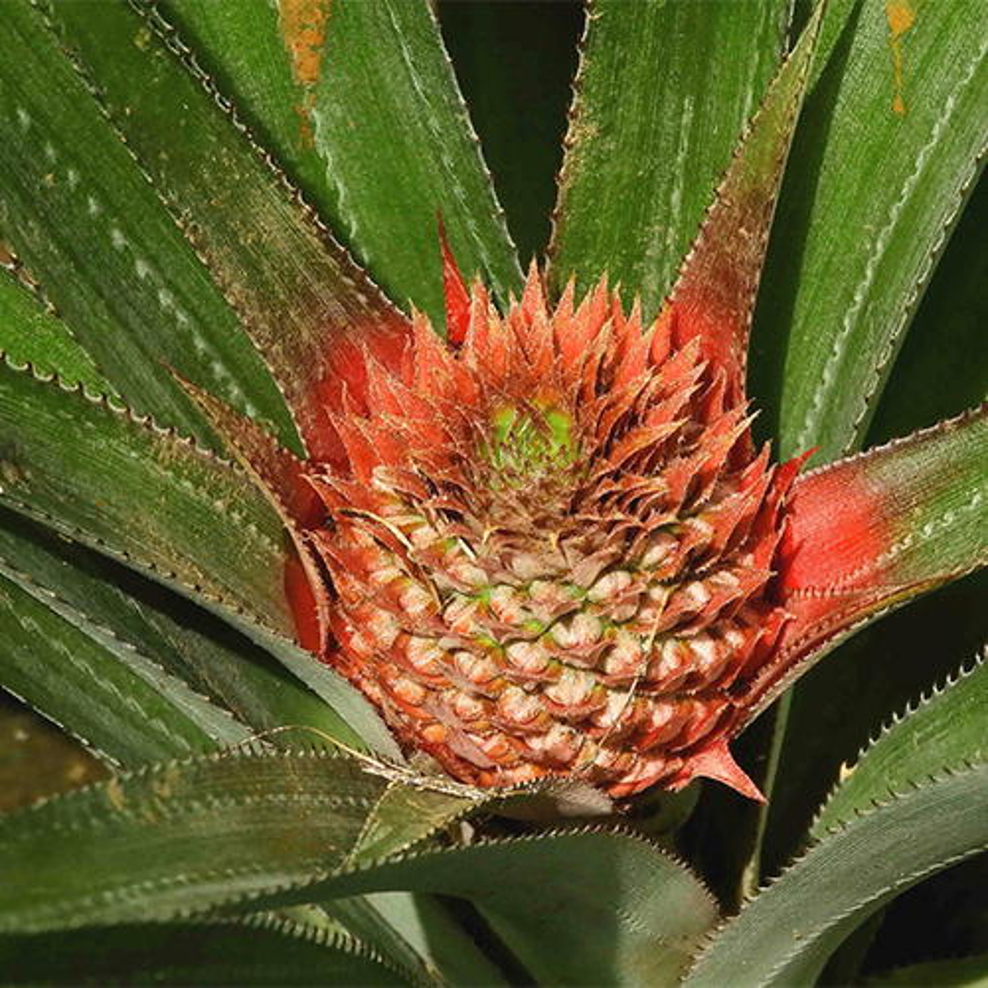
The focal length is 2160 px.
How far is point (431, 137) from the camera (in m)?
0.48
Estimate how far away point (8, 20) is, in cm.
43.4
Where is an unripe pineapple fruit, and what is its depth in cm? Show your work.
Pixel: (550, 546)
Endpoints: (447, 253), (653, 783)
Size in pixels = √((653 - 447)² + (783 - 253)²) = 569 px
Real size ≈ 10.5 cm
Distance = focal length × real size / size in pixels = 2160 × 10.5 / 569 = 39.9 cm
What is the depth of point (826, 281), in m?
0.45
